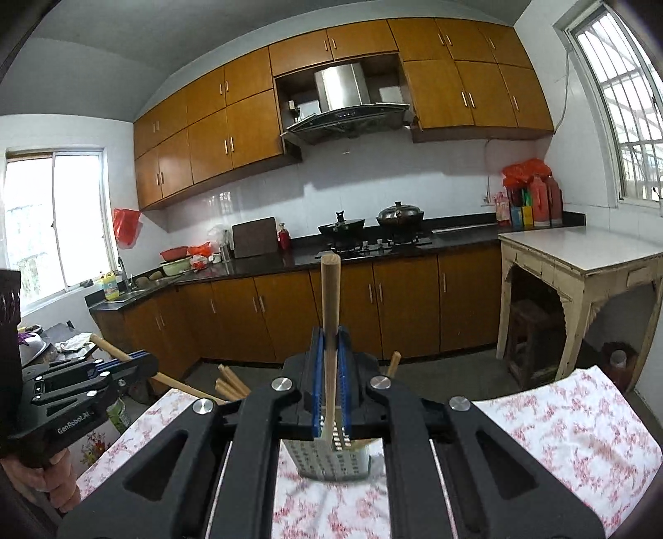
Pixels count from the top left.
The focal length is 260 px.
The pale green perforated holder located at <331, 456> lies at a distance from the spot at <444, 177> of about 6.5 feet.
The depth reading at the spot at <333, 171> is 6.3 feet.
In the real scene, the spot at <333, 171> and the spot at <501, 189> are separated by 4.6 feet, point to point.
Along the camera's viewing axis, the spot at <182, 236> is 7.8 feet out.
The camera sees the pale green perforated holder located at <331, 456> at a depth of 1.0 feet.
